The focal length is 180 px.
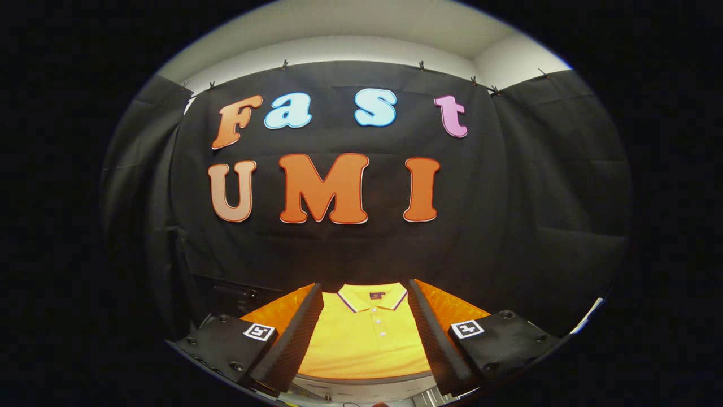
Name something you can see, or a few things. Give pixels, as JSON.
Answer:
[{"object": "yellow polo shirt", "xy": [367, 339]}, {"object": "black cloth wall", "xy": [536, 226]}]

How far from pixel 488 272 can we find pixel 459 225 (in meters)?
0.43

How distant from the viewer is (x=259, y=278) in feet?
2.46

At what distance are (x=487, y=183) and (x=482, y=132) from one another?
341mm

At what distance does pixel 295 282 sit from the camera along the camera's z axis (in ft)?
2.51

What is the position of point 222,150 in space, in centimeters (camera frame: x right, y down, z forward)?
(-73.2, -32.7, 65.9)

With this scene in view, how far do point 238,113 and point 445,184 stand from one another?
115.0 centimetres

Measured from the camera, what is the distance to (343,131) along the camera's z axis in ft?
2.35

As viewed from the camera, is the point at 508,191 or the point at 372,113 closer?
the point at 372,113

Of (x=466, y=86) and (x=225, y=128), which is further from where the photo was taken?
(x=466, y=86)

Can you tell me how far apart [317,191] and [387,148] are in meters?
0.36

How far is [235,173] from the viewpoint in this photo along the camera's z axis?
0.68 meters

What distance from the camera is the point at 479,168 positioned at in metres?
0.79

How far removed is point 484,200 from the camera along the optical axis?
0.80 metres

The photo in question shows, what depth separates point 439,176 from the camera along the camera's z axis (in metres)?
0.77

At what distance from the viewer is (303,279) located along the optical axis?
2.514 feet

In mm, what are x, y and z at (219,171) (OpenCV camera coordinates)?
(-737, -198, 667)
